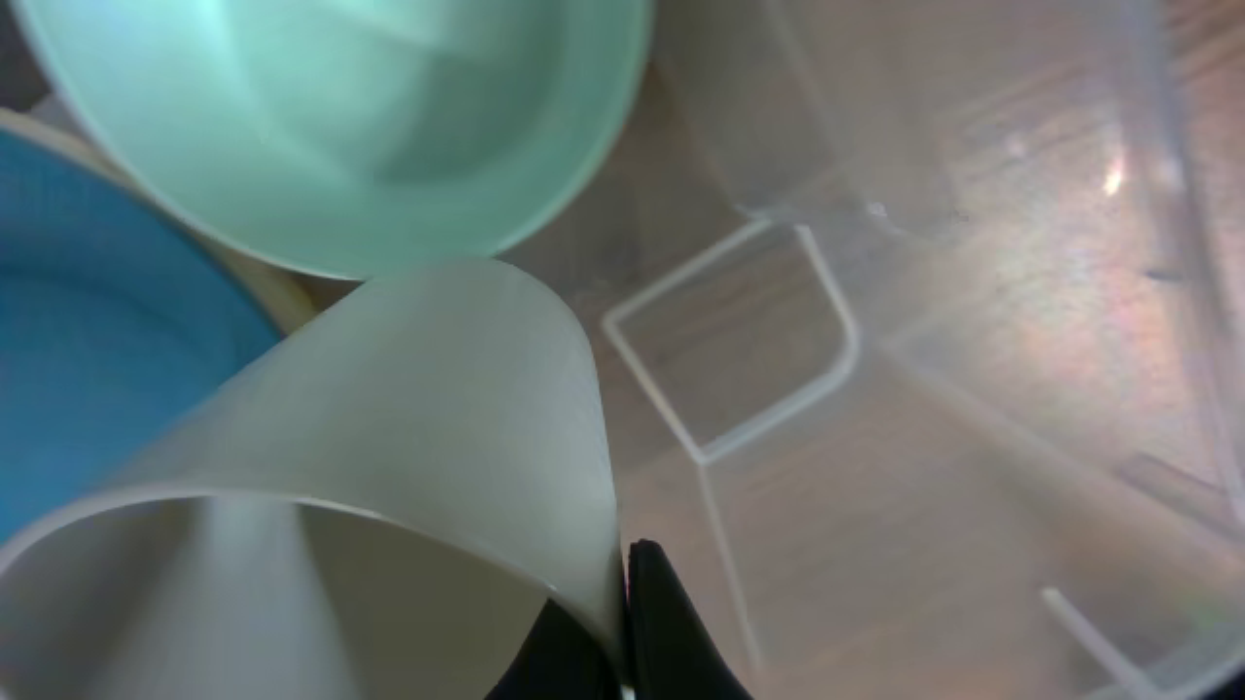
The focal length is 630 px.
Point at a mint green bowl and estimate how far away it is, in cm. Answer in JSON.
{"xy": [364, 135], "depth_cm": 17.3}
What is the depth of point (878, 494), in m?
0.260
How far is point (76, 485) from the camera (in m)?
0.199
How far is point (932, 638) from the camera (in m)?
0.292
